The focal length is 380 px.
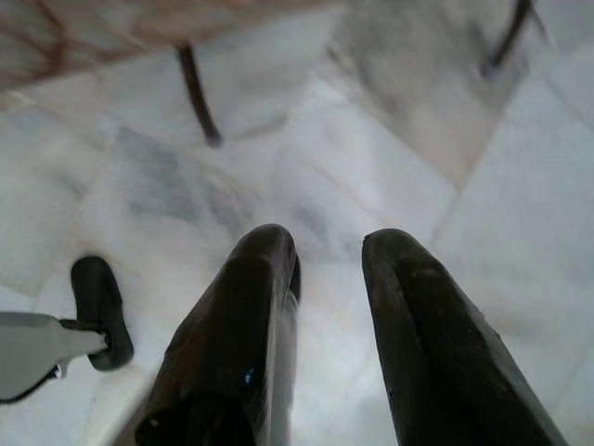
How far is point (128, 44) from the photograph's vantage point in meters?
0.348

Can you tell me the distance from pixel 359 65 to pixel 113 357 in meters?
0.629

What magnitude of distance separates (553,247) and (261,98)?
21.93 inches

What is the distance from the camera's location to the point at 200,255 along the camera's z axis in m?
0.635

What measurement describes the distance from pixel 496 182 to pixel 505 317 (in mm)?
233

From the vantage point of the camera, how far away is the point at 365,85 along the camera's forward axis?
2.039 feet

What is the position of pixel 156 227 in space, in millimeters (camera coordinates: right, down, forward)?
(-239, 17, 634)

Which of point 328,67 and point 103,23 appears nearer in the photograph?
point 103,23

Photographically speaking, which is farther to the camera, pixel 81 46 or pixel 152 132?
pixel 152 132

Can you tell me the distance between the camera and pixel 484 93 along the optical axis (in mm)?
615

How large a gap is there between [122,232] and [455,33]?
654 millimetres

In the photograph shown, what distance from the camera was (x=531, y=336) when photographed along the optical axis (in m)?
0.634

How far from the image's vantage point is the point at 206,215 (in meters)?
0.632

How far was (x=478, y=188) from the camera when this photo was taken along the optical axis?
2.043 ft

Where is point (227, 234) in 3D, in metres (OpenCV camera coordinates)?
(-0.116, 0.029, 0.632)

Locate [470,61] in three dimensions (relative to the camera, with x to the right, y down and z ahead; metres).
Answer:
(0.291, -0.259, 0.613)

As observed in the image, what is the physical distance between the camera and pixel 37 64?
340 millimetres

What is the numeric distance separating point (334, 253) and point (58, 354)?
0.412 metres

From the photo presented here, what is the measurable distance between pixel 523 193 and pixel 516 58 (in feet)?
0.740

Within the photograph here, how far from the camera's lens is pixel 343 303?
24.90 inches

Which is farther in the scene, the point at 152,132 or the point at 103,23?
the point at 152,132
